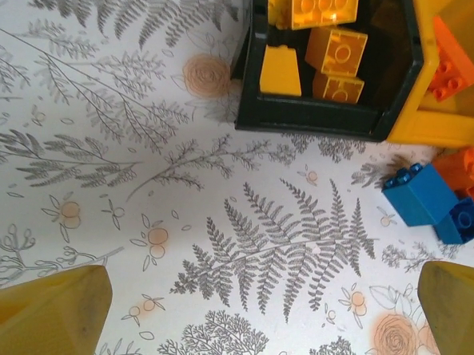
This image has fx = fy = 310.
Say the move that gets the fingers lined up with the black container at (392,64). (Unit: centimeters)
Right by 9.5 centimeters, up by 3.9 centimeters.
Is the tool tip left of the taller blue studded brick at (416,191)?
Yes.
If the gripper moves 6.7 centimeters in the direction it points, is it still short of the black container at (392,64), or not?
Yes.
I need to point straight at the yellow-orange container at (472,1). How much left/right, how much up/down in centimeters?
Right by 20.4 centimeters, up by 8.3 centimeters.
What depth does the camera see the taller blue studded brick at (416,191) at in centimeters?
About 23.7 centimeters.
